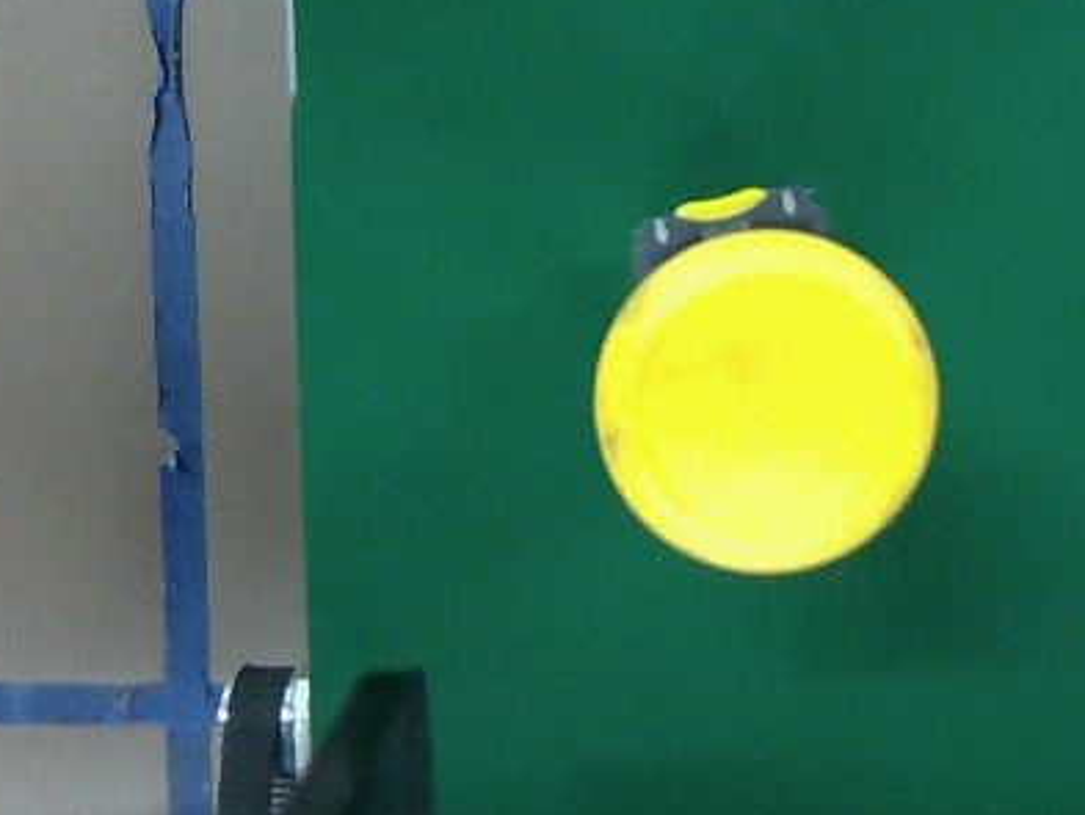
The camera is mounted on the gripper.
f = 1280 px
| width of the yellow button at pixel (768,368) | 42 mm |
